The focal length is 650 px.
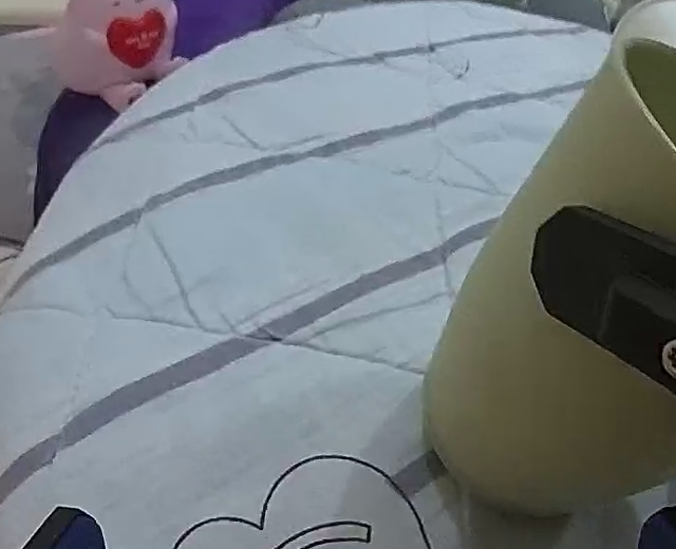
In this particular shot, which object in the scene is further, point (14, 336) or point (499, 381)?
point (14, 336)

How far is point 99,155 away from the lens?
0.820 ft

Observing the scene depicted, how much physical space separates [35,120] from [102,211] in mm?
645

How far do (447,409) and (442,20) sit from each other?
303 mm

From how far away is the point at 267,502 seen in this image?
5.99 inches

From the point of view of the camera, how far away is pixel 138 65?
20.39 inches

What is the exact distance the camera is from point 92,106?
0.526 metres

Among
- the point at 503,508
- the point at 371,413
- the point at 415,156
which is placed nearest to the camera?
the point at 503,508

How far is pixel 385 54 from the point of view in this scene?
0.337 m

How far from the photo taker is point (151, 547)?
13.9 centimetres

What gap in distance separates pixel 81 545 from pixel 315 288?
0.400 ft

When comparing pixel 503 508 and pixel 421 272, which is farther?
pixel 421 272

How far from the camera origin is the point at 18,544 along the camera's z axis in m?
0.140

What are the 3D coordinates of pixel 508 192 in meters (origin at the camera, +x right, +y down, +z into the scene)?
(0.070, -0.035, 0.262)

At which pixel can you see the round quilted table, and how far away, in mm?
(277,285), 205 mm

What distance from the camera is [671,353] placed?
7.3cm

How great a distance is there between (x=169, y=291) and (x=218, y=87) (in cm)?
13.1

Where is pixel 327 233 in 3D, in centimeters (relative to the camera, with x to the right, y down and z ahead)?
(-0.4, -1.4, 22.6)
